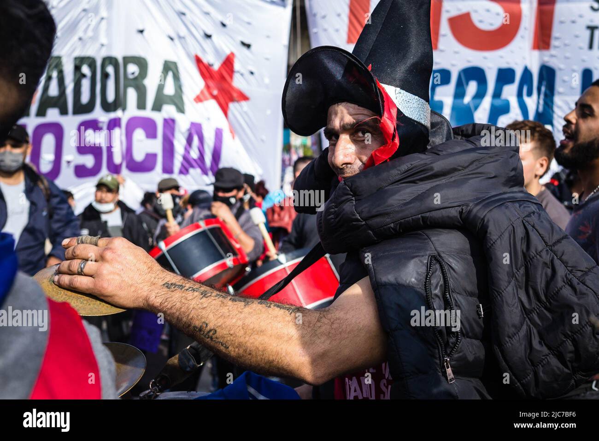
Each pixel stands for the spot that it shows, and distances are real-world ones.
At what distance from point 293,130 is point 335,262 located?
1.25m

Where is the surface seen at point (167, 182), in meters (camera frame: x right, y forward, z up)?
(-1.79, 7.60, 0.51)

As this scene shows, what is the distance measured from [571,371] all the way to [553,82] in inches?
283

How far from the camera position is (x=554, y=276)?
154cm

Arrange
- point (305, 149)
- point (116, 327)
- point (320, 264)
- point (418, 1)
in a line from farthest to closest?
point (305, 149), point (116, 327), point (320, 264), point (418, 1)

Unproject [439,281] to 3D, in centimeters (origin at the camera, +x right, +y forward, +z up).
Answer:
(39, 157, -17)

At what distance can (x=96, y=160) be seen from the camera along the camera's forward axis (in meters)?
7.57

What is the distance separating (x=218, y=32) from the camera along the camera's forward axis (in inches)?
308

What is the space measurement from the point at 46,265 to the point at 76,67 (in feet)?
11.5

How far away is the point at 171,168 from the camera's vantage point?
7773 millimetres

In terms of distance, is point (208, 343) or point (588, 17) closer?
point (208, 343)

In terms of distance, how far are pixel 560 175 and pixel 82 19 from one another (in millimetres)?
7034

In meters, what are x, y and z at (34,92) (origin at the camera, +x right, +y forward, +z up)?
(-0.45, 0.96, 0.22)

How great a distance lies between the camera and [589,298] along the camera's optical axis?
1519mm

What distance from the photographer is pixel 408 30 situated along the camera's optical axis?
205 cm

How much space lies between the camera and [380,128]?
1938 millimetres

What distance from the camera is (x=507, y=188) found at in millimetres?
1737

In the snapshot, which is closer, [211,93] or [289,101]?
[289,101]

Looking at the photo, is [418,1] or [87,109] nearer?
[418,1]

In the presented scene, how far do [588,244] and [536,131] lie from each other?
1.77 meters

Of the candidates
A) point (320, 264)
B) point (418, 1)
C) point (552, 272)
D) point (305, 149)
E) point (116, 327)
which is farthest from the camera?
point (305, 149)

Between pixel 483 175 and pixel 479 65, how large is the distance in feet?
21.9

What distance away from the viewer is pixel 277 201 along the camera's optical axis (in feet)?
19.7
